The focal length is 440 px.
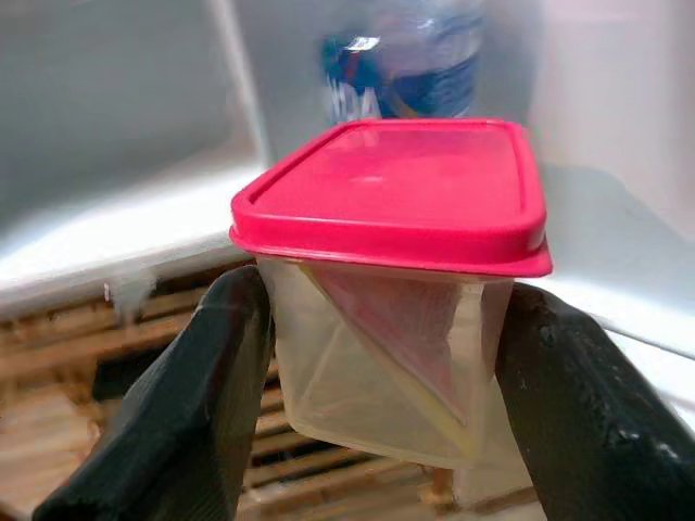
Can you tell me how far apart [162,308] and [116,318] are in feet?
0.132

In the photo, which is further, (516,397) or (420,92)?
(420,92)

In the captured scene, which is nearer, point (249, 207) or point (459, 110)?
point (249, 207)

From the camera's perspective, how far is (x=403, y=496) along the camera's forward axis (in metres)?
0.906

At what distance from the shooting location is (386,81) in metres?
0.169

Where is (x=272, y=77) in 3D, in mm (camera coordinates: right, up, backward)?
(-35, 84, -206)

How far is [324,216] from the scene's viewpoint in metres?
0.076

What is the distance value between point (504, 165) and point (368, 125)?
55 mm

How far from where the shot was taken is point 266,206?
82 millimetres

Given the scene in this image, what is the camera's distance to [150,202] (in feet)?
1.381

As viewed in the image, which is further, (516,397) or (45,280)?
(45,280)

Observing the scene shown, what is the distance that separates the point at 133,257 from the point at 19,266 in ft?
0.321

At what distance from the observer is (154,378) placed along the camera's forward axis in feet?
0.205

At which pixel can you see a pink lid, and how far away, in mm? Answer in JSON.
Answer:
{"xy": [397, 205], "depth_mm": 80}

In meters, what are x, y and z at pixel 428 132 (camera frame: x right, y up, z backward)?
(0.024, 0.036, -0.130)

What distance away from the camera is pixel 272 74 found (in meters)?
0.205

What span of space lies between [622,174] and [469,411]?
145 millimetres

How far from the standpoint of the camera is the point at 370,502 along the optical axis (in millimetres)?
916
